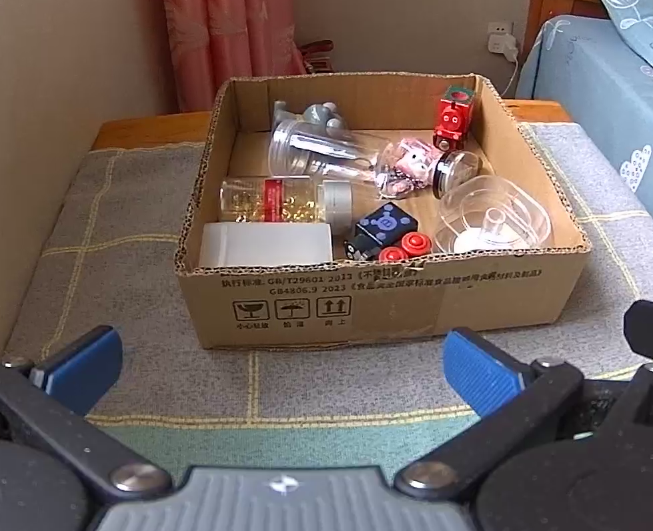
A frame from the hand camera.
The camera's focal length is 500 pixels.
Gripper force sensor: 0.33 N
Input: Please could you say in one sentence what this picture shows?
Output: The picture shows a gripper facing an open cardboard box of small toys and clear containers on a cloth-covered surface in a room.
Input: Work out which of the cardboard box at (375, 305) and the grey checked mat at (129, 245) is closer to the camera. Answer in a sentence.
Output: The cardboard box sits closer.
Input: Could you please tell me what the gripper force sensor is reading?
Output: The gripper force sensor is reading 0.33 N.
Input: Which lies at the greater depth: the red toy train at (453, 119) or the white container at (266, 245)? Answer in a sentence.
Output: I'd go with the red toy train.
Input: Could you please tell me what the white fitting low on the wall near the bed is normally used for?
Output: Supplying electrical power.
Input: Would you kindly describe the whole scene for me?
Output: An open cardboard box holding clear jars, small toys, a white box and a clear plastic container sits on a grey cloth with yellow lines. Behind it are a pink curtain, a plain wall and part of a bed with blue bedding. The black gripper with blue pads is visible along the bottom of the view.
